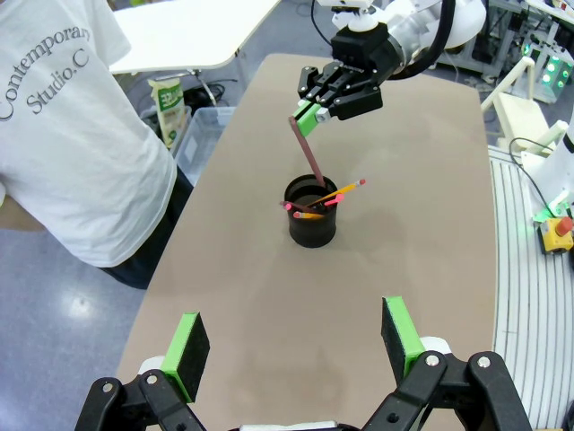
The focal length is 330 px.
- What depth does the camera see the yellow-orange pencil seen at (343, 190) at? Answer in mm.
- The yellow-orange pencil seen at (343, 190) sits about 468 millimeters away.
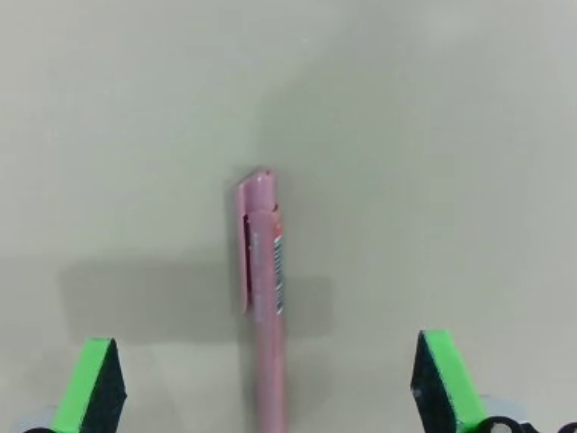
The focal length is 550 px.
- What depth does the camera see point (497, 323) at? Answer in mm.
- Point (497, 323) sits about 184 millimeters away.
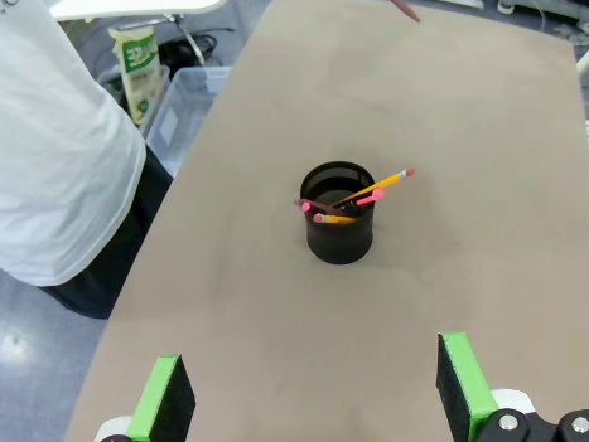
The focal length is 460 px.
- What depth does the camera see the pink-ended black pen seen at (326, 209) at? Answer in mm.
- The pink-ended black pen seen at (326, 209) sits about 470 millimeters away.
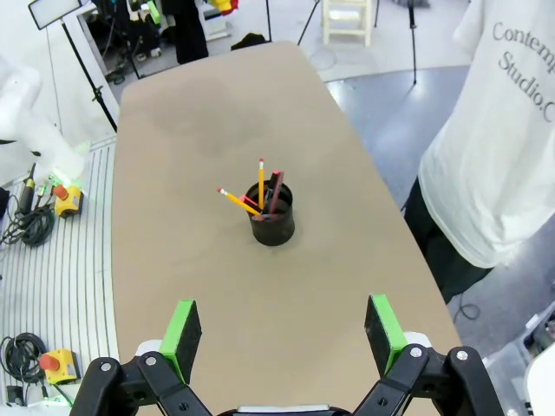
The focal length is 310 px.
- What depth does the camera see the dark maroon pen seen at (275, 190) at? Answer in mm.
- The dark maroon pen seen at (275, 190) sits about 519 millimeters away.
